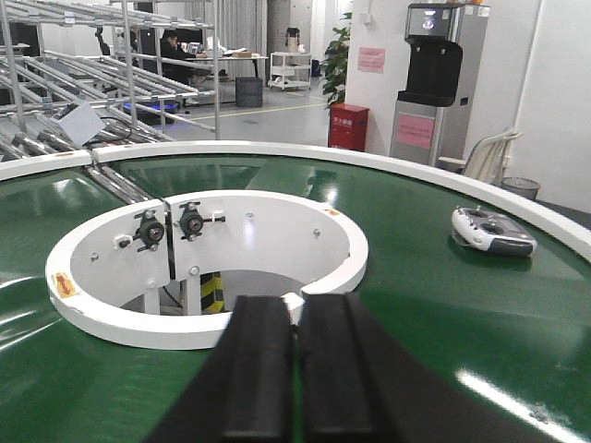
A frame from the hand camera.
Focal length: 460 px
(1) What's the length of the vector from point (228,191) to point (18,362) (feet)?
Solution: 2.2 feet
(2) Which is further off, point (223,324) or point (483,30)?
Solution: point (483,30)
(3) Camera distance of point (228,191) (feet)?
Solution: 4.1 feet
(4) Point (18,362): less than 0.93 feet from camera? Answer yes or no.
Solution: no
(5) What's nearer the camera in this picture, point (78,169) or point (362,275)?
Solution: point (362,275)
